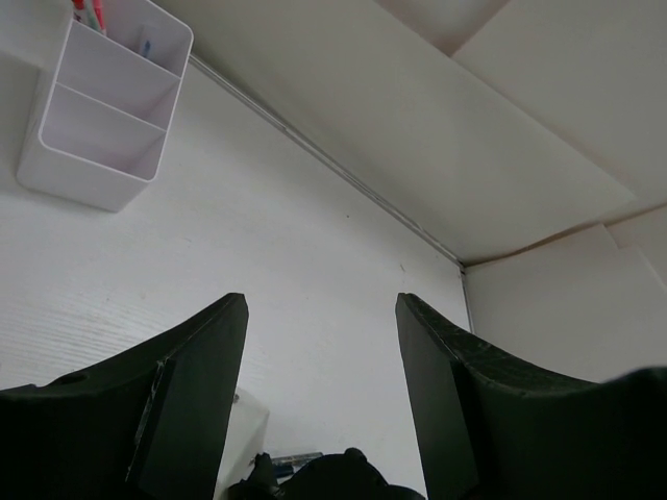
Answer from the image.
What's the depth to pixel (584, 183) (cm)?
Approximately 81 centimeters.
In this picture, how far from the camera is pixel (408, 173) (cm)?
Approximately 82 centimeters.
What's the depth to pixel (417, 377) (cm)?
Approximately 11 centimeters.
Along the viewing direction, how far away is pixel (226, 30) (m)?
Approximately 0.59 meters.
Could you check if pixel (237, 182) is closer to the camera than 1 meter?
Yes.
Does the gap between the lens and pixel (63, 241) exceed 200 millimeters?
Yes.
